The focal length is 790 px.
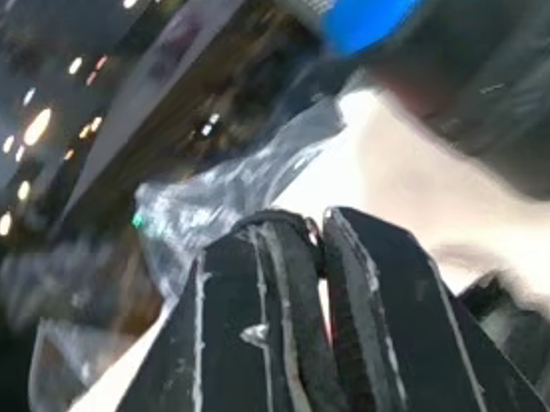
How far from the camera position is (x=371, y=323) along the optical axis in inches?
2.82

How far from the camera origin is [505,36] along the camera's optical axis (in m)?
0.275

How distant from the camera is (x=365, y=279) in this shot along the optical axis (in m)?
0.077

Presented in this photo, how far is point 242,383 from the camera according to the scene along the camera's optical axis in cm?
6.5

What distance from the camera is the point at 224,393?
0.208 ft

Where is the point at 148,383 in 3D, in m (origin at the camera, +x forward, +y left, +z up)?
(0.070, 0.011, -0.016)

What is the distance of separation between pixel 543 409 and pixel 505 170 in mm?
265

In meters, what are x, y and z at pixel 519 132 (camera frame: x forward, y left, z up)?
(0.300, -0.090, 0.028)

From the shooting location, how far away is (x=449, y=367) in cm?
6.8

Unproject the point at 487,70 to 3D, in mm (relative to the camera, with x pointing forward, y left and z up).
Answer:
(285, -75, 49)

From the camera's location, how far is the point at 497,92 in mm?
290

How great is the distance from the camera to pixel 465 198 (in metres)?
0.394

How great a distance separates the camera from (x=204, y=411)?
62 mm
